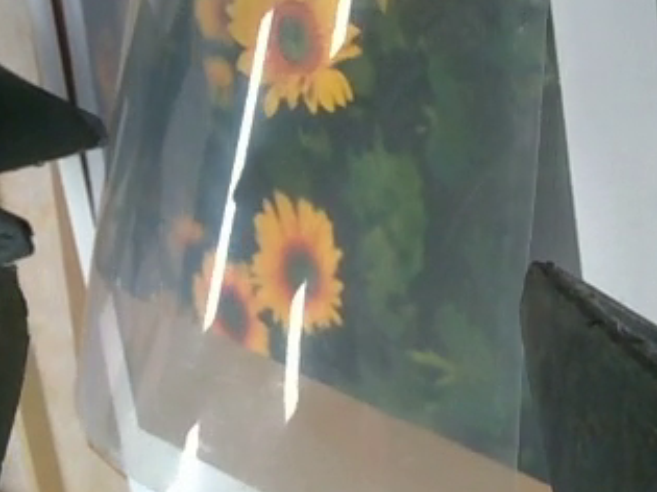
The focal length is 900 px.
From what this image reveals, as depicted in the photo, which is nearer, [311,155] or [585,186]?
[585,186]

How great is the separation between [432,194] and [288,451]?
0.131 metres

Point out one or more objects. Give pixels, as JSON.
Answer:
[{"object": "clear sheet", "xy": [351, 382]}]

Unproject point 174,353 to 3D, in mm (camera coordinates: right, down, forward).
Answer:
(-64, 44, 376)

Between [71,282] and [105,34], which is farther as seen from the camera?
[71,282]

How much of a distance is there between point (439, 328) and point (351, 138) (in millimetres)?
57

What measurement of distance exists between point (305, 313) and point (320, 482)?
6.2 centimetres

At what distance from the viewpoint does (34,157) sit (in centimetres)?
37.0

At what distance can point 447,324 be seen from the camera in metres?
0.244

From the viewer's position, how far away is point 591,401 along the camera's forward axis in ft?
0.390

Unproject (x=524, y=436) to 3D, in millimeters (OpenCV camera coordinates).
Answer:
(49, 47, 234)

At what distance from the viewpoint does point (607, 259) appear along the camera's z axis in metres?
0.199

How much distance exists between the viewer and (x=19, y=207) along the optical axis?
1.576 feet

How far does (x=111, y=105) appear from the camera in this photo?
0.361 m

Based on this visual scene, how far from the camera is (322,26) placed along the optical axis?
250 mm

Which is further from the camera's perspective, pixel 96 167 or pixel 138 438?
pixel 138 438

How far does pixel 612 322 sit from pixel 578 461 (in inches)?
0.82

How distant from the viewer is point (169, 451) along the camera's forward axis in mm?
405
